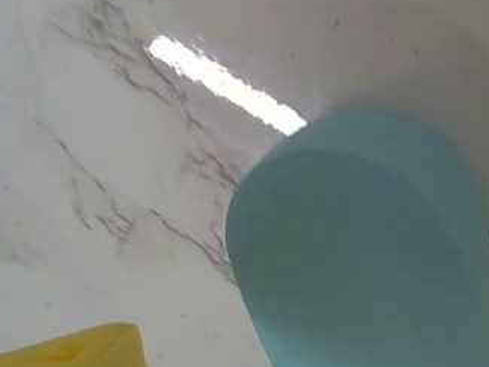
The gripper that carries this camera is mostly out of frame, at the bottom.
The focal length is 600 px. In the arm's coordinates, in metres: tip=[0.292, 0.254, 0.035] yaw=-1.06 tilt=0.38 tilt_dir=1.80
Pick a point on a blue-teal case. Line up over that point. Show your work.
Blue-teal case: pixel (370, 280)
Going straight down, the gripper lands at: (327, 351)
Offset right in the image ~ 0.009 m
Offset up in the image ~ 0.019 m
Image right, in the arm's axes = (cos(yaw), sin(yaw)) = (cos(-1.06), sin(-1.06)) = (0.489, -0.872)
Image up, in the arm's axes = (-sin(yaw), cos(yaw)) = (0.872, 0.489)
Move = offset right * image right + offset up * image up = 0.009 * (0.489, -0.872) + 0.019 * (0.872, 0.489) = (0.021, 0.001) m
New position = tip + move = (0.292, 0.254) + (0.021, 0.001) = (0.313, 0.255) m
Length of the move = sqrt(0.021**2 + 0.001**2) = 0.021 m
Lined up before moving (within 0.02 m)? 0.021 >= 0.02, so no
